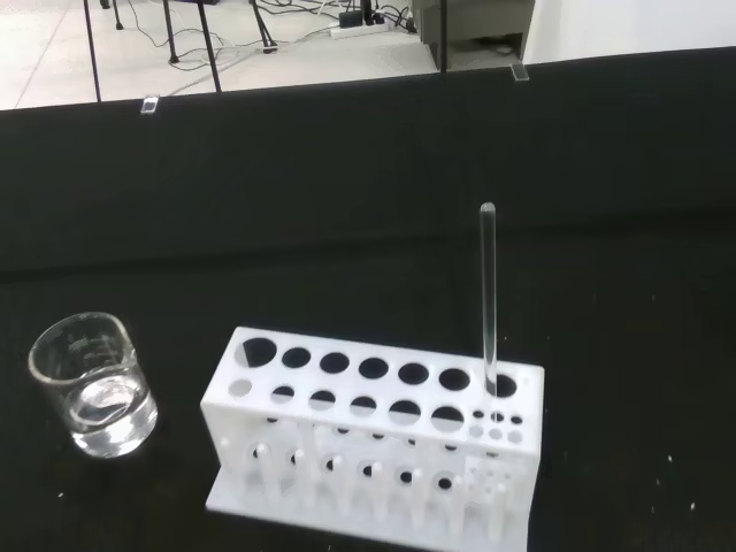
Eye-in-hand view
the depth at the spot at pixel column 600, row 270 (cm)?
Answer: 67.6 centimetres
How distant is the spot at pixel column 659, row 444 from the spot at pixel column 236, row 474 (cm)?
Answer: 31.8 centimetres
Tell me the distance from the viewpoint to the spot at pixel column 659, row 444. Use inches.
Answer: 21.2 inches
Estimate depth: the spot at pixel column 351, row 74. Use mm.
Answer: 2644 millimetres
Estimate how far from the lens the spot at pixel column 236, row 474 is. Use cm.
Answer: 51.1 centimetres
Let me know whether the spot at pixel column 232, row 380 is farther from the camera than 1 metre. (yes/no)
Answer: No
